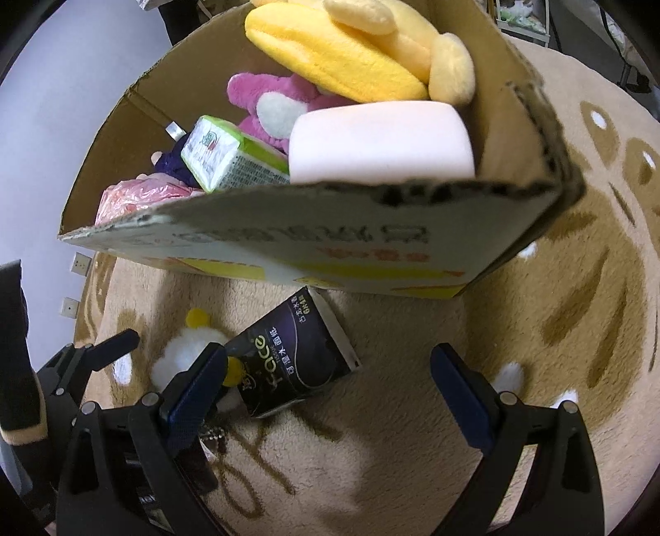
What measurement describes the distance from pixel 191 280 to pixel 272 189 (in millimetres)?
182

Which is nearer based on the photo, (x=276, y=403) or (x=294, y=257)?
(x=294, y=257)

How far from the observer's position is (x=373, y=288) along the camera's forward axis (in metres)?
0.110

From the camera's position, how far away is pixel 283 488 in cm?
11.3

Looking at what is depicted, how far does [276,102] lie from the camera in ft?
0.398

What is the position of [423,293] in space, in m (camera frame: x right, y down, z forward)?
(0.041, 0.009, 0.106)

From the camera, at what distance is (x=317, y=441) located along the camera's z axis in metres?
0.117

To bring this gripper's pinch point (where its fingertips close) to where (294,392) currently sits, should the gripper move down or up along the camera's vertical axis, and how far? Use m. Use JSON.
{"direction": "down", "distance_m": 0.019}

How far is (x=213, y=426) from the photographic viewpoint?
139 mm

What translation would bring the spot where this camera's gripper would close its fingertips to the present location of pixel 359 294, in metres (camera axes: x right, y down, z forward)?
(0.015, -0.025, 0.005)

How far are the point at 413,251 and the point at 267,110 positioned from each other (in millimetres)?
133

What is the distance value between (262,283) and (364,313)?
6.7cm

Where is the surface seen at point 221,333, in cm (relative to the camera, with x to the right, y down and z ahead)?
(-7.2, 4.0, 15.6)

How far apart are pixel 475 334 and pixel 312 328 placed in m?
0.080

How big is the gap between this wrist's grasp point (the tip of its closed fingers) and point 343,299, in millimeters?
25

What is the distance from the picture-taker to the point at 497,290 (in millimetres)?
109

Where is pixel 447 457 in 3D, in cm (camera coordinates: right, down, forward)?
(6.0, 9.4, 9.4)

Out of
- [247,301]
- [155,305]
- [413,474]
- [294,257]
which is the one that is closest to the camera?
[294,257]

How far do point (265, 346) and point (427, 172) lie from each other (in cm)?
10.5

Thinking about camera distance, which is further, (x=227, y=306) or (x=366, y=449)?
(x=227, y=306)

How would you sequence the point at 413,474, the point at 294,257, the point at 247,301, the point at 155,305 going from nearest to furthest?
the point at 294,257, the point at 413,474, the point at 247,301, the point at 155,305

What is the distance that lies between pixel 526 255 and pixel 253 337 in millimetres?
152

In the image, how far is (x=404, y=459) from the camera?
3.98 inches

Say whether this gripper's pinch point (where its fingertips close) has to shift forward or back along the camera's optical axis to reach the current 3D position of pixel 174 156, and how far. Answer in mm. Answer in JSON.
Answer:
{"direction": "forward", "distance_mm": 32}

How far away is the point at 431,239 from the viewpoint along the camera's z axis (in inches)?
1.58

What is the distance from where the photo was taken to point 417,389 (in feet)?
0.364
